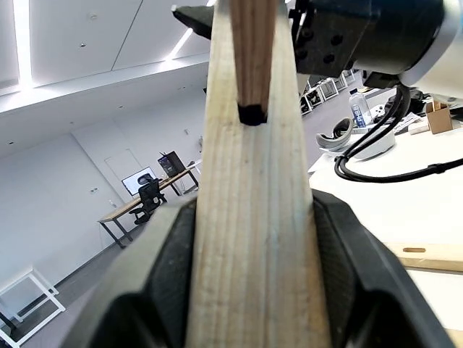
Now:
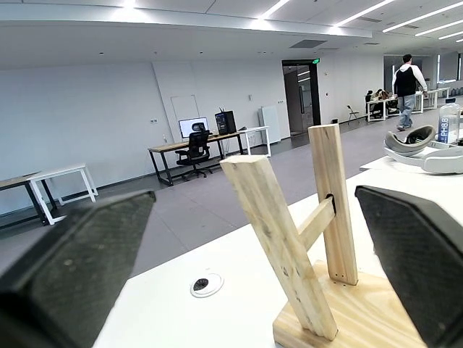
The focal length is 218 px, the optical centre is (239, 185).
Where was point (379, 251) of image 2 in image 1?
on the gripper
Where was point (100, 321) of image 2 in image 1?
on the gripper
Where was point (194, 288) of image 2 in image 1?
out of view
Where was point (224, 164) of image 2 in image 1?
moved
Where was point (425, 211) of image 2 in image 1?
on the gripper
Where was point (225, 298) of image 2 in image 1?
out of view
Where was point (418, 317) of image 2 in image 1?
on the gripper
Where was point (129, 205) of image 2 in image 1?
on the gripper
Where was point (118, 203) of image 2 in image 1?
on the gripper
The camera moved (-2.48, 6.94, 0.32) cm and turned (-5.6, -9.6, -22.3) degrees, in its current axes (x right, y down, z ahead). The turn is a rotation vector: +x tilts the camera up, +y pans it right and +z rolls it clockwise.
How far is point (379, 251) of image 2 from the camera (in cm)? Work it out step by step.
Same point in image 1: it moves with the camera, so can't triangulate
Depth by eye: about 8.2 cm
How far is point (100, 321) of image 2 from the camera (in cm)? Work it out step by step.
Same point in image 1: it moves with the camera, so can't triangulate
Depth by eye: about 5.6 cm
